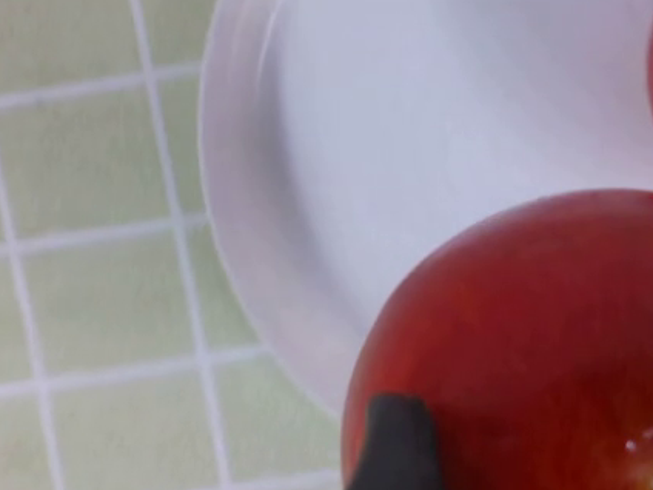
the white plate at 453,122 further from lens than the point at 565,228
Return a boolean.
true
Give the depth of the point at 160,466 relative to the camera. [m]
0.270
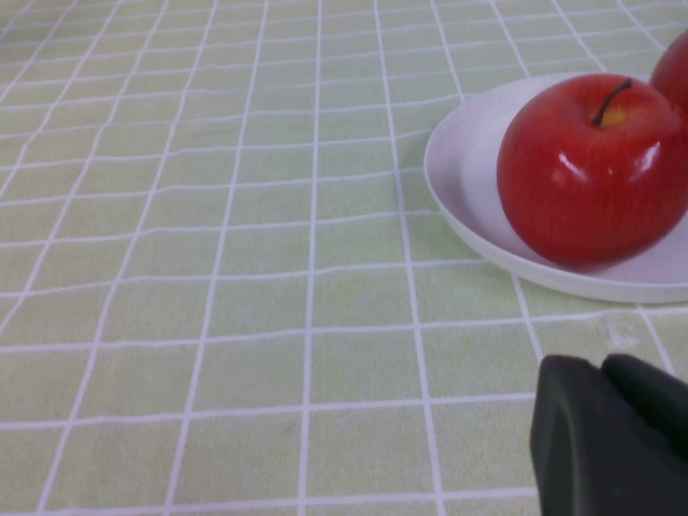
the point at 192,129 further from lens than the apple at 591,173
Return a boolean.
true
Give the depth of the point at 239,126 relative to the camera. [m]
0.431
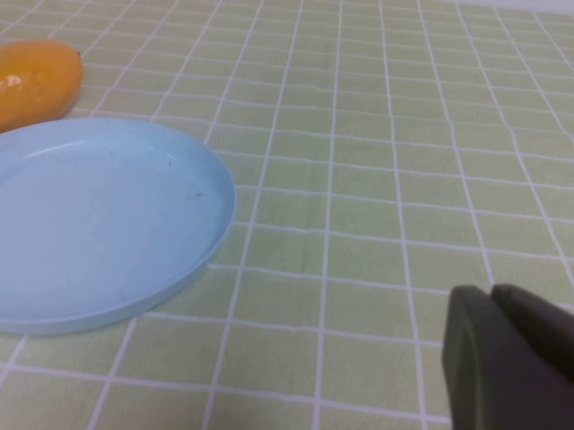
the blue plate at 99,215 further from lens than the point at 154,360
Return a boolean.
true
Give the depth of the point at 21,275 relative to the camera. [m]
0.277
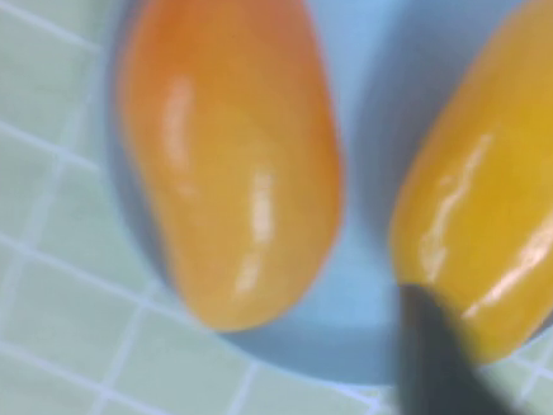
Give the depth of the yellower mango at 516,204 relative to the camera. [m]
0.231
